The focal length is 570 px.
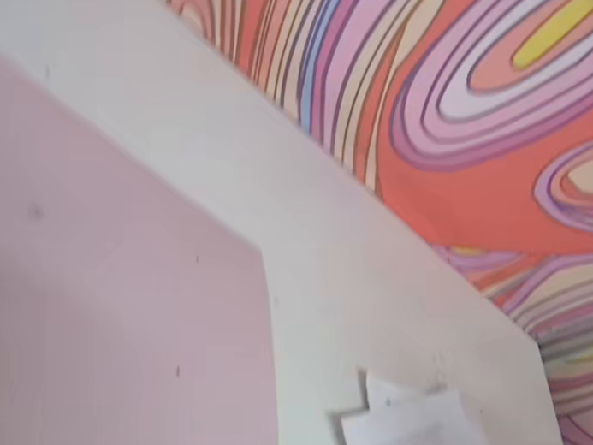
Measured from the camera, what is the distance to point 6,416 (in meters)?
0.25

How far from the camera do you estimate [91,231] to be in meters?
0.34

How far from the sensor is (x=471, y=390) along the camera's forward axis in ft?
2.14

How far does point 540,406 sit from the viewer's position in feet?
2.60

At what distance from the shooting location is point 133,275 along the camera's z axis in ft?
1.14

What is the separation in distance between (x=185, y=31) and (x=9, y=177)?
262mm

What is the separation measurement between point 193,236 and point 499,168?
1.434 ft

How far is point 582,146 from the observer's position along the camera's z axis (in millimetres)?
705

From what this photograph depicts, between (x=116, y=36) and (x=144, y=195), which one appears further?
(x=116, y=36)

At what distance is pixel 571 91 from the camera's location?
658 millimetres

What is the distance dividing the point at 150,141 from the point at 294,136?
207 millimetres

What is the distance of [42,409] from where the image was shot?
0.26 m

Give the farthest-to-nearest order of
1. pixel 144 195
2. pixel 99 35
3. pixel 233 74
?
pixel 233 74 → pixel 99 35 → pixel 144 195

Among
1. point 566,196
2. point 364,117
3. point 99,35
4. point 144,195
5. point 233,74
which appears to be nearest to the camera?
point 144,195

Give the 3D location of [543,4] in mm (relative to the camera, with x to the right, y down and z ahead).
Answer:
(217, -178, 596)

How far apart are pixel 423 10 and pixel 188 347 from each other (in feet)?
1.28

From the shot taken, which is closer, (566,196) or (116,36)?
(116,36)

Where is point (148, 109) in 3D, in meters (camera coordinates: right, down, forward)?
(-0.114, -0.078, 0.437)

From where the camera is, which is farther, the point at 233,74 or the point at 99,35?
the point at 233,74

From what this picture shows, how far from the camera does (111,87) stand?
0.42 m

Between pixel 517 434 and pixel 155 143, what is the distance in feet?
1.76

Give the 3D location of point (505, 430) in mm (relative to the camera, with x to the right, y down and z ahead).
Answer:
(233, 225, 675)

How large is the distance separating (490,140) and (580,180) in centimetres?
12.8
